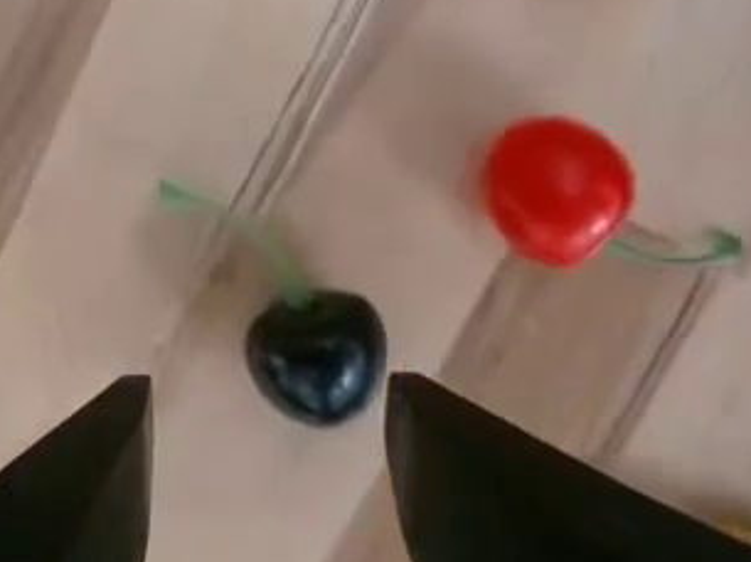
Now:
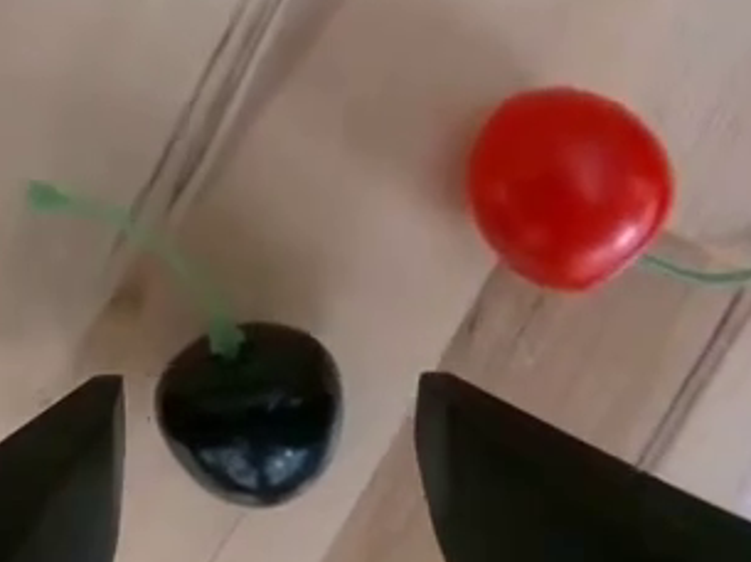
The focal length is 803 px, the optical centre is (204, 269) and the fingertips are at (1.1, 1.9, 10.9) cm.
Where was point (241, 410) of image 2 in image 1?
[311, 349]
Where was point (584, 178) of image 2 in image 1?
[566, 182]
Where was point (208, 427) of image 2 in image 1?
[285, 360]
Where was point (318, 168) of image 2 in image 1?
[370, 176]
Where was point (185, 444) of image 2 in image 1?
[267, 373]
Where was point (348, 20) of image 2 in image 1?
[391, 68]
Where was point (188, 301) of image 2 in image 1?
[269, 272]
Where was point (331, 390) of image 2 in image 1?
[378, 338]
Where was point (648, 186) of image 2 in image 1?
[614, 187]
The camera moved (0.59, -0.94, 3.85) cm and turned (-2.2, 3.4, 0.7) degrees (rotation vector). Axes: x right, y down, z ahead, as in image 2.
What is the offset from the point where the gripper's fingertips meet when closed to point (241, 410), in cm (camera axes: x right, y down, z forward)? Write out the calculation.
Same point in image 1: (311, 349)
Lens distortion: small
With the camera's turn undone = (311, 349) rotated by (2.2, -3.4, -0.7) degrees = (263, 317)
Disparity in y = 317 − 410 = -93 px
Pixels from centre = 317 − 269 = 48 px
Depth = (focal length × move down − pixels from centre × move ahead) ÷ disparity = (803 × (-0.94) − 48 × 3.85) ÷ (-93) = (-754.82 − 184.8) ÷ (-93) = -939.62 ÷ (-93) = 10.1 cm
Right of the camera = (x − centre x) × depth ÷ focal length = (241 − 204) × 10.1 ÷ 803 = 0.5 cm
Down from the camera = (y − centre y) × depth ÷ focal length = (410 − 269) × 10.1 ÷ 803 = 1.8 cm
From the fingertips = (right, down, depth) − fingertips = (0.5, 1.8, 10.1) − (1.1, 1.9, 10.9) = (-0.6, -0.1, -0.8) cm
Is that point where the fingertips would close? yes
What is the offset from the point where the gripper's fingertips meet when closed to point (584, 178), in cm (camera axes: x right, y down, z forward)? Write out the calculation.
Same point in image 1: (566, 182)
Lens distortion: small
With the camera's turn undone = (566, 182) rotated by (2.2, -3.4, -0.7) degrees = (510, 149)
Disparity in x = 510 − 584 = -74 px
Pixels from centre = 510 − 204 = 306 px
Depth = (focal length × move right − pixels from centre × move ahead) ÷ disparity = (803 × 0.59 − 306 × 3.85) ÷ (-74) = (473.77 − 1178.1) ÷ (-74) = -704.33 ÷ (-74) = 9.5 cm
Right of the camera = (x − centre x) × depth ÷ focal length = (584 − 204) × 9.5 ÷ 803 = 4.5 cm
Down from the camera = (y − centre y) × depth ÷ focal length = (178 − 269) × 9.5 ÷ 803 = -1.1 cm
From the fingertips = (right, down, depth) − fingertips = (4.5, -1.1, 9.5) − (1.1, 1.9, 10.9) = (3.4, -3.0, -1.4) cm
Is that point where the fingertips would close? no
